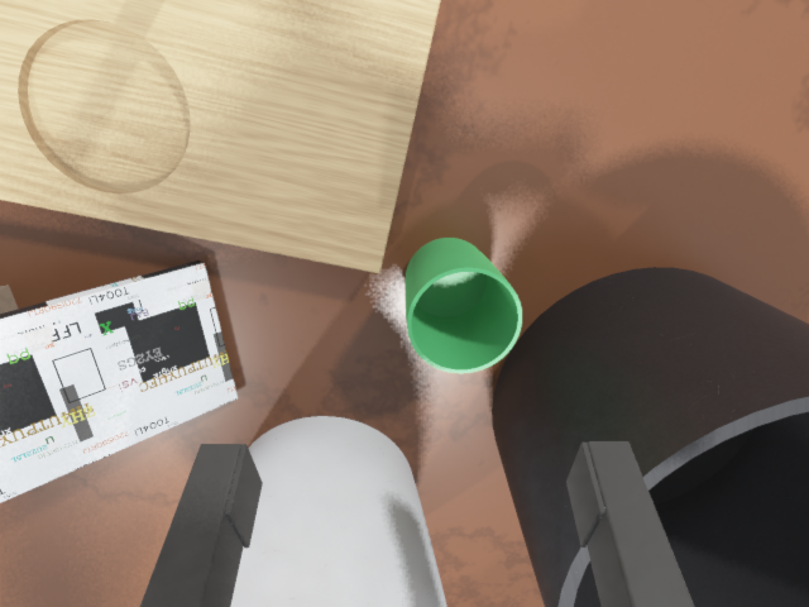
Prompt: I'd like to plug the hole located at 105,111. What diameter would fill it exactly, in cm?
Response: approximately 4.9 centimetres

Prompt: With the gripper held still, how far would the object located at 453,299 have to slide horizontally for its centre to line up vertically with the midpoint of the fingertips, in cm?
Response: approximately 2.1 centimetres

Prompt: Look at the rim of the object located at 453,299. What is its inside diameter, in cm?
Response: approximately 3.3 centimetres

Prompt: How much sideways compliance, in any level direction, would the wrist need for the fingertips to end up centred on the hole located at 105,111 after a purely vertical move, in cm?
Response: approximately 11.0 centimetres

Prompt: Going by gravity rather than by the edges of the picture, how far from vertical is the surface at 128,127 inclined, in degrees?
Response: approximately 90°

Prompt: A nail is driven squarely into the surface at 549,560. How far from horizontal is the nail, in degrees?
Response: approximately 1°

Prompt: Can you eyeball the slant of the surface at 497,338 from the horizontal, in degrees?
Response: approximately 88°

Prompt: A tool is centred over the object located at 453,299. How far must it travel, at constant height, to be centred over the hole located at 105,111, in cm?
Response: approximately 12.3 centimetres

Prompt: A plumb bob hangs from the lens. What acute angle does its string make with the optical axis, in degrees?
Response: approximately 23°

